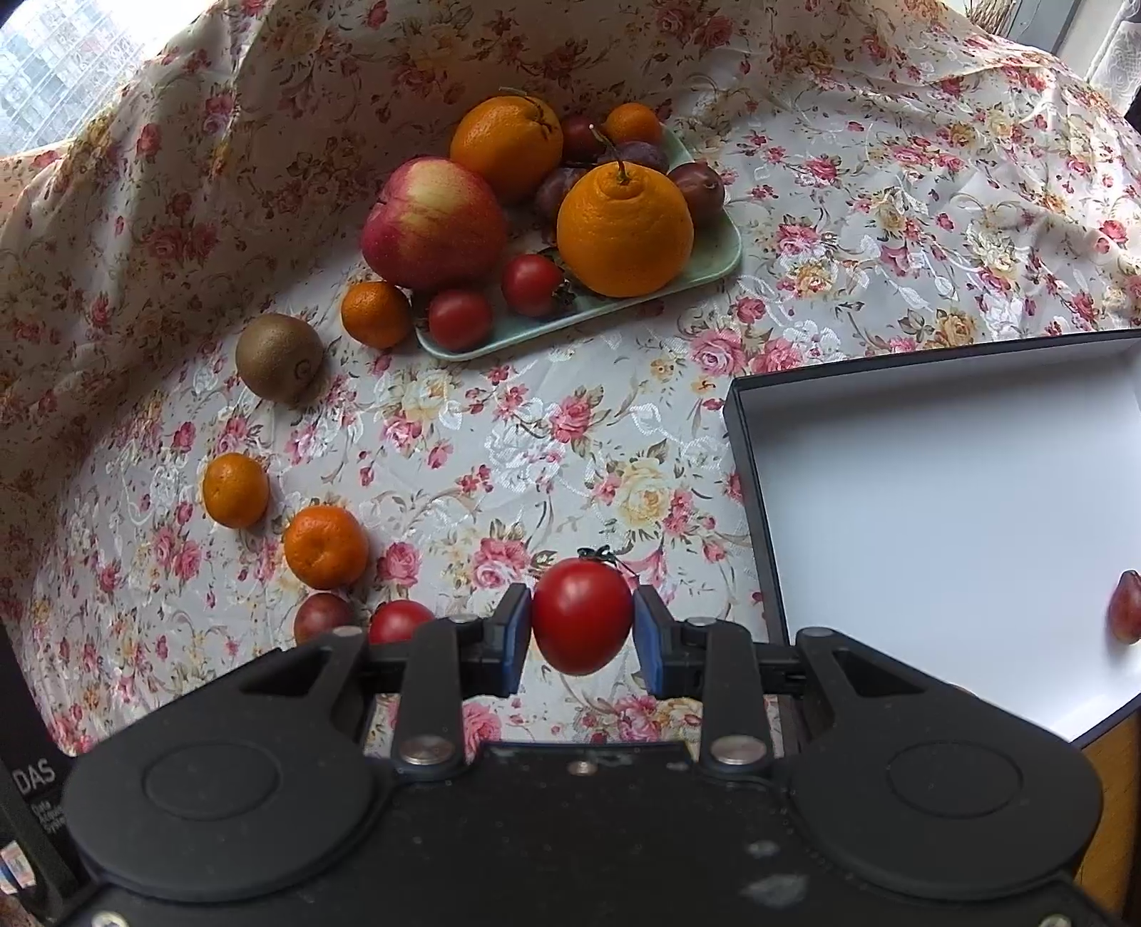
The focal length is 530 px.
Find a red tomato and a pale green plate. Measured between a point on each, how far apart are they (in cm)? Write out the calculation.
Red tomato: pixel (580, 603), depth ~ 12.9 cm
Pale green plate: pixel (714, 255), depth ~ 27.7 cm
Gap in the image plane ~ 17.0 cm
Depth gap = 27.7 - 12.9 = 14.8 cm
Total distance = sqrt(gap in the image plane**2 + depth gap**2) = sqrt(17.0**2 + 14.8**2) = 22.5 cm
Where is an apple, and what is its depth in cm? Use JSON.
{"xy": [433, 233], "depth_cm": 23.1}
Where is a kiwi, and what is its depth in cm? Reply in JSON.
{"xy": [279, 352], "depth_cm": 25.6}
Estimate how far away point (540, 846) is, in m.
0.042
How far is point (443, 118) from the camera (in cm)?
27.3
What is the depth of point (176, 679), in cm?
24.9
